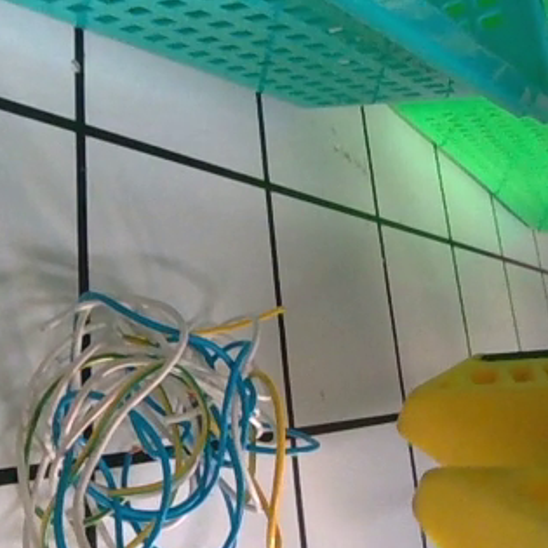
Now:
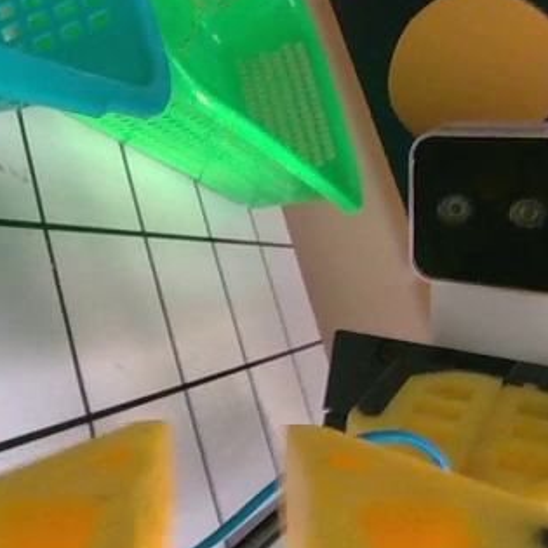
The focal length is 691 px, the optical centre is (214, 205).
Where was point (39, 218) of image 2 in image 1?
[374, 211]
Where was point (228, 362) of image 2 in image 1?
hidden
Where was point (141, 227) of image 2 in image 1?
[449, 234]
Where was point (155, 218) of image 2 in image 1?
[459, 227]
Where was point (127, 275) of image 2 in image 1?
[438, 281]
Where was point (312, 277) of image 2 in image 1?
out of view
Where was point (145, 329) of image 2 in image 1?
[450, 338]
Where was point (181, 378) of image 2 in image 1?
hidden
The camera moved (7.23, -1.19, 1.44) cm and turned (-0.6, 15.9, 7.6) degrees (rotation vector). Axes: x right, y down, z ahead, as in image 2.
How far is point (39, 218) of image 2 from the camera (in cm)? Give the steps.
Same point in image 1: (374, 211)
Lens distortion: small
Without the rotation = (374, 211) rotated by (0.6, -15.9, -7.6) degrees = (179, 196)
Parallax in x = 179 - 39 = 140 px
Pixels from centre = 179 - 214 = -35 px
Depth = (focal length * move right - pixels from centre * move ahead) / parallax = (691 * 7.23 - (-35) * 1.44) / 140 = (4995.93 - (-50.4)) / 140 = 5046.33 / 140 = 36.0 cm
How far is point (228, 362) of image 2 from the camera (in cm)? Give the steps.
Same point in image 1: hidden, so can't triangulate
Depth ~ 49.5 cm
